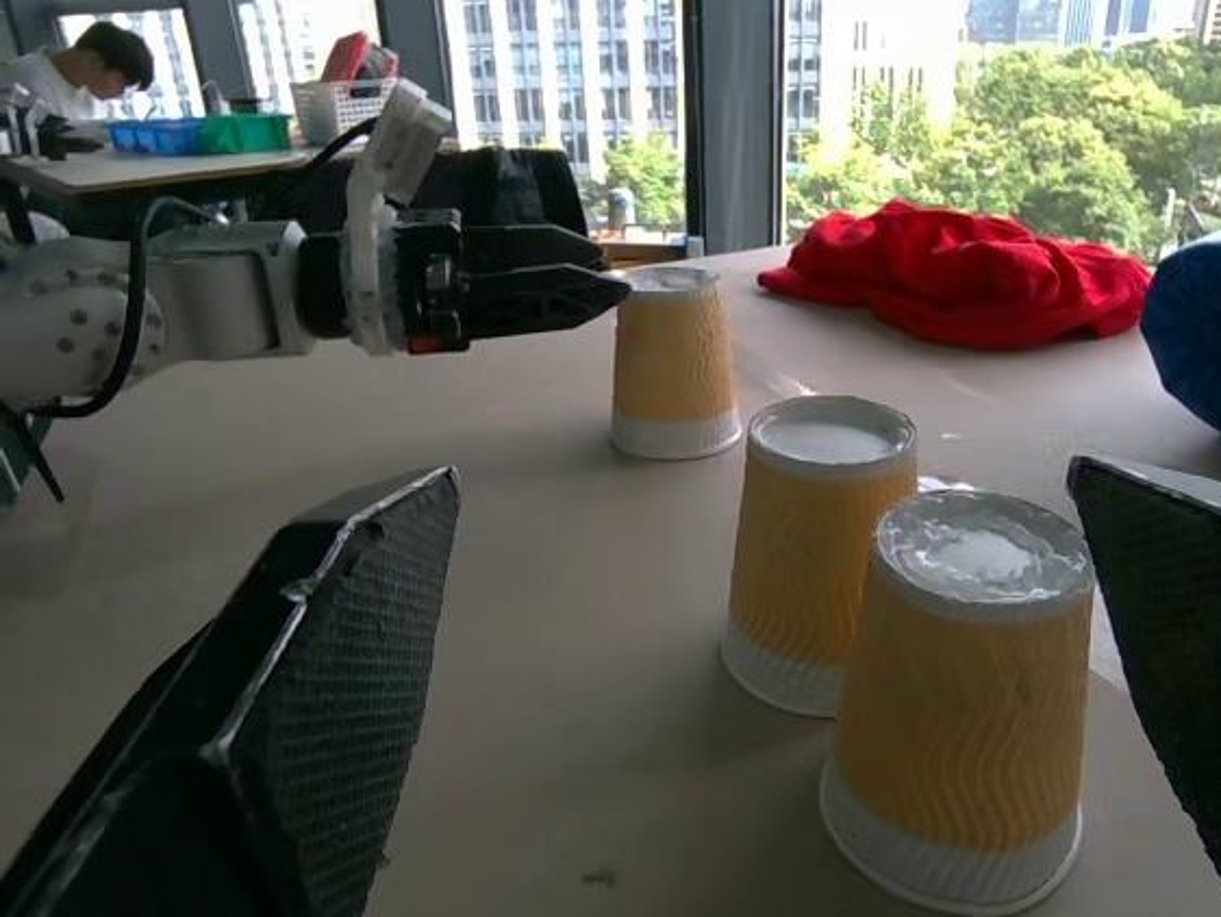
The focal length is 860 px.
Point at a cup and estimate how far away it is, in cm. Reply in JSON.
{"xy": [833, 459], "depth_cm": 25.5}
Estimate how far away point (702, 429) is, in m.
0.432
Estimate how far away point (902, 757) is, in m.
0.204
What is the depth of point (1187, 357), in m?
0.429
